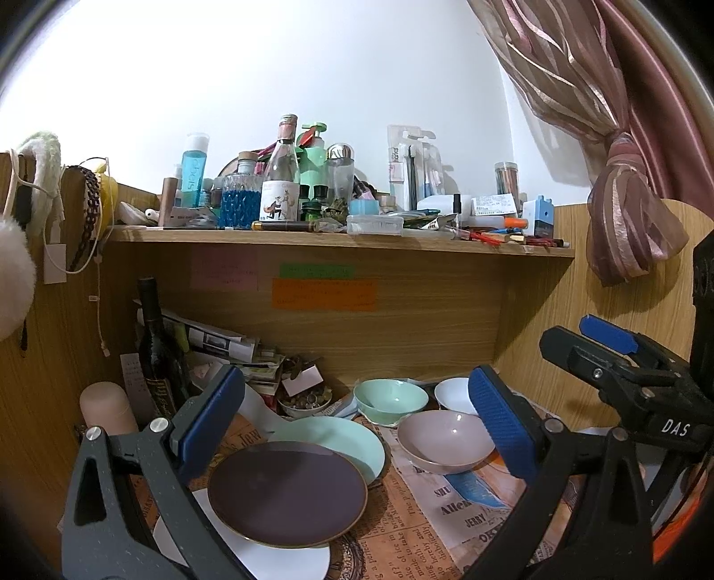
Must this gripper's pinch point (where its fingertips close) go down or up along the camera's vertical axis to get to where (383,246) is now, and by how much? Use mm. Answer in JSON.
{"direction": "up", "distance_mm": 83}

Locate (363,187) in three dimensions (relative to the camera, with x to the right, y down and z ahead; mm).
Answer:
(11, -164, 427)

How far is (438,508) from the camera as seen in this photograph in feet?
0.848

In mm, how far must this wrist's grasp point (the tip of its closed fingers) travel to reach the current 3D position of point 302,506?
259

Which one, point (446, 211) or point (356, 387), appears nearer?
point (446, 211)

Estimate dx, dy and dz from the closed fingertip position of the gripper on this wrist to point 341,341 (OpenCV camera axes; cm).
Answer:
(-3.1, 7.2, 41.6)

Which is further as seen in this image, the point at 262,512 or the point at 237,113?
the point at 237,113

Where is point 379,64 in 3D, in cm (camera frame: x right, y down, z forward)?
(5.2, -51.8, 48.0)

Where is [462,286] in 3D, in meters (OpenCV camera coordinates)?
(0.230, -0.004, 0.571)

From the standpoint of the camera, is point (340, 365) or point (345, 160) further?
point (340, 365)

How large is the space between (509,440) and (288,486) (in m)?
0.323

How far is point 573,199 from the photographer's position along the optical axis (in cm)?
40.1

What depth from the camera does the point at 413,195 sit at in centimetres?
47.9

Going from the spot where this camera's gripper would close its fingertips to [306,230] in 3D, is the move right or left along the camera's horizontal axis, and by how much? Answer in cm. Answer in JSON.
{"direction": "left", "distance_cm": 5.5}

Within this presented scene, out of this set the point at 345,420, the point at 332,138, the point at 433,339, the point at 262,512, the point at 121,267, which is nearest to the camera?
the point at 262,512

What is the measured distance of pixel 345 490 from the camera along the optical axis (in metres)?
0.272

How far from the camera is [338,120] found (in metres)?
0.490

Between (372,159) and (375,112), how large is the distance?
11.3 cm

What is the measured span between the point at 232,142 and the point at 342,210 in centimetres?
32.0

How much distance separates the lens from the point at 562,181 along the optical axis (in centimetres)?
42.3

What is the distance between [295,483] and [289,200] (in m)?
0.363

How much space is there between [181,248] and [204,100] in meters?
0.333

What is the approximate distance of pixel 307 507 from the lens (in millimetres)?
245

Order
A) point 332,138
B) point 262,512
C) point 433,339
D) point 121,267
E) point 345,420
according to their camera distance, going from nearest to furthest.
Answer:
point 262,512, point 121,267, point 345,420, point 332,138, point 433,339

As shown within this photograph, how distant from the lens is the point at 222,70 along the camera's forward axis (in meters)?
0.421

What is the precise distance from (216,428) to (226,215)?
0.308 m

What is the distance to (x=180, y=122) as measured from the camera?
425 millimetres
